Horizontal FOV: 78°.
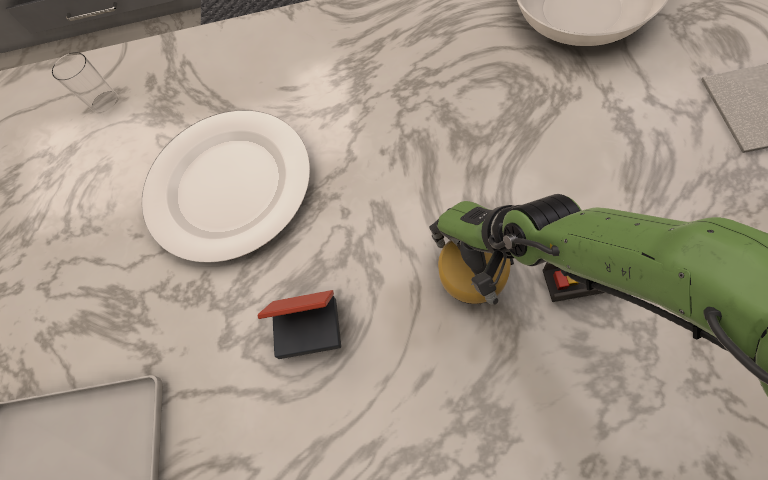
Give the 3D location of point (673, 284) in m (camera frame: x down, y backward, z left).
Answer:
(0.032, -0.340, -0.206)

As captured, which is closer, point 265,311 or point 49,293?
point 265,311

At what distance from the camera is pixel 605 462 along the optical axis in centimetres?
63.1

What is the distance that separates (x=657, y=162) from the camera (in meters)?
0.795

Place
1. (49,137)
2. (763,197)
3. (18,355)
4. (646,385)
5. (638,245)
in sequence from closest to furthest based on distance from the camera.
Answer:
(638,245) < (646,385) < (763,197) < (18,355) < (49,137)

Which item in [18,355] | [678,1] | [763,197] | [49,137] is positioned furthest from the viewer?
[49,137]

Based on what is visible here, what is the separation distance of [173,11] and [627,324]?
2.408m

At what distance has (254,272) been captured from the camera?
2.670 feet

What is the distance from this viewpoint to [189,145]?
36.46 inches

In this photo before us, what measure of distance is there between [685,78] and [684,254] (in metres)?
0.681

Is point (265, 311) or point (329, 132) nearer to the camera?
point (265, 311)

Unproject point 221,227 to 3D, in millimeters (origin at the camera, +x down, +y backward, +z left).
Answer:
(-22, -853, 289)

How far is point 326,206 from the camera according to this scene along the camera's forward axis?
847 mm

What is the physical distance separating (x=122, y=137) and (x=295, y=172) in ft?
1.315

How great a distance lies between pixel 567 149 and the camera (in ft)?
2.716

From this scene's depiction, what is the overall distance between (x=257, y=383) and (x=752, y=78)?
972mm

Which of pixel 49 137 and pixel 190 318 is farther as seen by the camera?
pixel 49 137

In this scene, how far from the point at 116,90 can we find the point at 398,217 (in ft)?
2.304

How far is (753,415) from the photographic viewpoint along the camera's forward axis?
0.630 meters

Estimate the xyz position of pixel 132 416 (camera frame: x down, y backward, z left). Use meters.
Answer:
(0.271, -0.736, 0.386)

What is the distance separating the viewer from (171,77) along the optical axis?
1.030 metres

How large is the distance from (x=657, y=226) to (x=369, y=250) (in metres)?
0.489

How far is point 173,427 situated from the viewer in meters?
0.726
